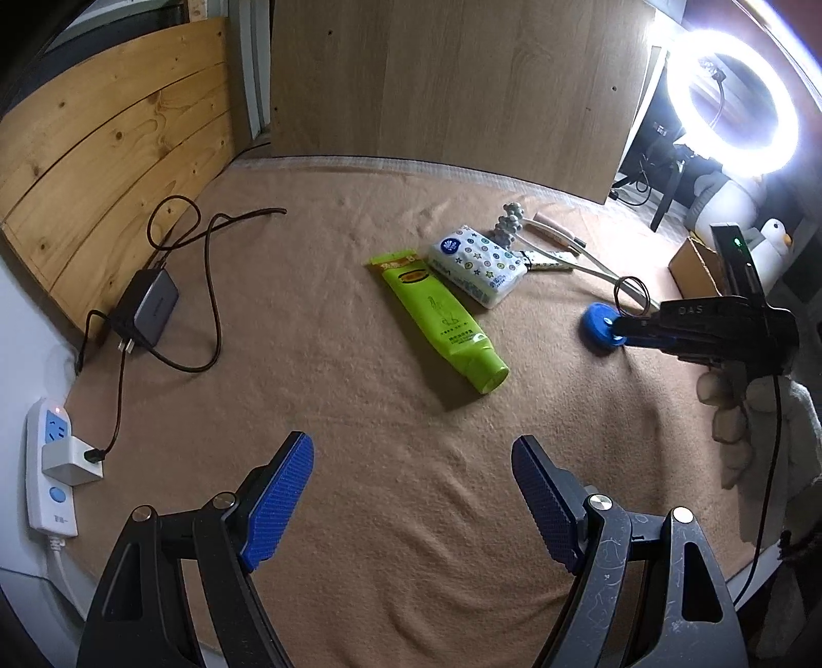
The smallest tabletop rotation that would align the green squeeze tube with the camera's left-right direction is 59 degrees.
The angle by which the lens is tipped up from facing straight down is 34 degrees.
